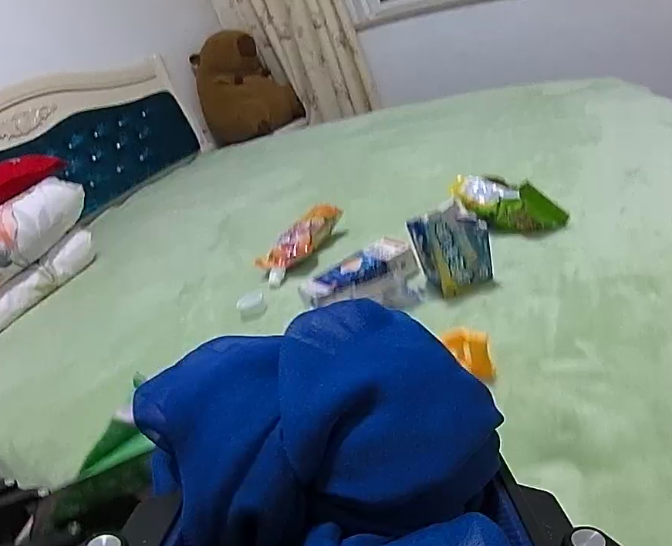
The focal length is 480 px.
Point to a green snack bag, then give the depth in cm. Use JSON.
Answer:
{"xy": [506, 205], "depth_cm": 50.9}

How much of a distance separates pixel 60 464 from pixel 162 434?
1.392 ft

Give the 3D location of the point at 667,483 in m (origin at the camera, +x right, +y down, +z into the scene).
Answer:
(0.178, 0.106, 0.190)

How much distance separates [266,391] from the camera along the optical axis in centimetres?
9.4

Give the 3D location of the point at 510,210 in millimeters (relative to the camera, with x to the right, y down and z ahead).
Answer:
(193, -73, 504)

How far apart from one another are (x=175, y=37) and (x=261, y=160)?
1309 mm

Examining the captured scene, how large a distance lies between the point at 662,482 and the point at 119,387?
524 mm

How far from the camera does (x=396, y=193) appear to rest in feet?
2.609

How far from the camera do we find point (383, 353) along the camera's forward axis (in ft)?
0.303

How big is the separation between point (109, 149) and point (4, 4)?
2.967 feet

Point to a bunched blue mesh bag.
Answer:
[344, 456]

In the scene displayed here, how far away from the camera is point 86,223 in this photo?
1.710 metres

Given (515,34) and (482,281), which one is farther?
(515,34)

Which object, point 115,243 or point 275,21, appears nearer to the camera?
point 115,243

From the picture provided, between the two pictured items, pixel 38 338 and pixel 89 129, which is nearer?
pixel 38 338

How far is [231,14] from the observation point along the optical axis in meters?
2.458

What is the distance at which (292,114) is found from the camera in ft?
8.300

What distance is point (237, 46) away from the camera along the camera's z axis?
2329 mm

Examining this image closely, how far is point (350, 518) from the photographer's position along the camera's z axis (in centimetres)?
7.9
